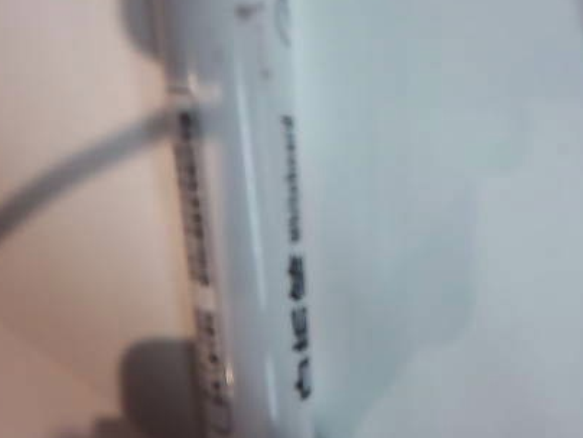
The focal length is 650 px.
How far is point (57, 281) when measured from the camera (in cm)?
9.1

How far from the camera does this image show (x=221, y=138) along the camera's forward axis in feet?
0.246

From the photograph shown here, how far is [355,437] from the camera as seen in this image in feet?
0.307

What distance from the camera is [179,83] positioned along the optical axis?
0.075 m

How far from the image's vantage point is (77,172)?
0.085 meters

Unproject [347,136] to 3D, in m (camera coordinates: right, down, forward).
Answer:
(0.007, -0.010, 0.081)

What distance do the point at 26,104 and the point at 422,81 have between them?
48 millimetres

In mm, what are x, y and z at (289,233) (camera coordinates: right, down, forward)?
(0, 2, 81)

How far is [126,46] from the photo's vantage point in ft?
0.261

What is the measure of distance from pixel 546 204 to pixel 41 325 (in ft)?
0.227

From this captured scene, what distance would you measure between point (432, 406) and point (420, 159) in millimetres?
35

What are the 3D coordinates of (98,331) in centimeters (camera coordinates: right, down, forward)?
(-2.6, 1.6, 9.3)

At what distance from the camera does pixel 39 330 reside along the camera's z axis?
0.306 feet

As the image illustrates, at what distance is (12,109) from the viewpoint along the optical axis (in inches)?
3.27

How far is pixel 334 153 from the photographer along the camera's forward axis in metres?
0.082

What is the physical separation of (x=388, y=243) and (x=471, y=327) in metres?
0.016
